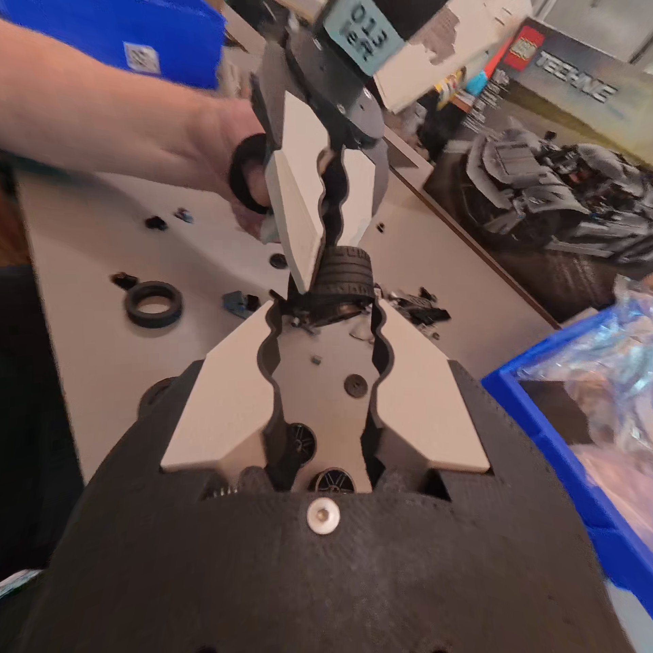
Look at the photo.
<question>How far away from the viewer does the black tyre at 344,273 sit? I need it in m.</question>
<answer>0.121 metres</answer>
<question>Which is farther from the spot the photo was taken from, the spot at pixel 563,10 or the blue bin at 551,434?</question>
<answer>the spot at pixel 563,10</answer>
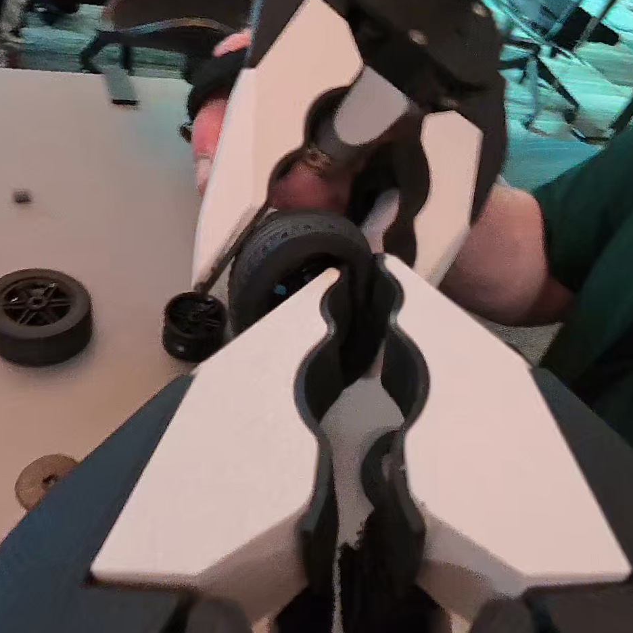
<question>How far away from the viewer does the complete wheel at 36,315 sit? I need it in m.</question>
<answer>0.255 metres</answer>
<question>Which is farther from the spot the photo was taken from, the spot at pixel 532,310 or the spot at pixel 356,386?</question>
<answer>the spot at pixel 532,310</answer>
